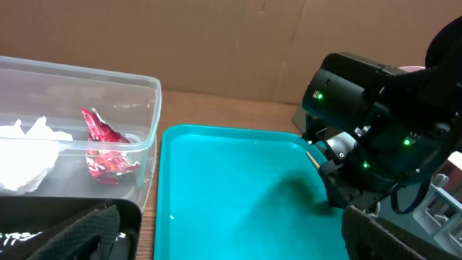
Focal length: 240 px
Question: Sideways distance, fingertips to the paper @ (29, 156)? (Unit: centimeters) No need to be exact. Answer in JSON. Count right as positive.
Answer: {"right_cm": -18}

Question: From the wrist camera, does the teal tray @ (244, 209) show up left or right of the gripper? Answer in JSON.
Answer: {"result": "right"}

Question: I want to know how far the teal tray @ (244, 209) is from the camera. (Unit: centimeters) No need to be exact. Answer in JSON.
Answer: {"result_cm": 32}

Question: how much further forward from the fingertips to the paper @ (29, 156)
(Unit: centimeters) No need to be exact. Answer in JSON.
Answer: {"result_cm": 11}

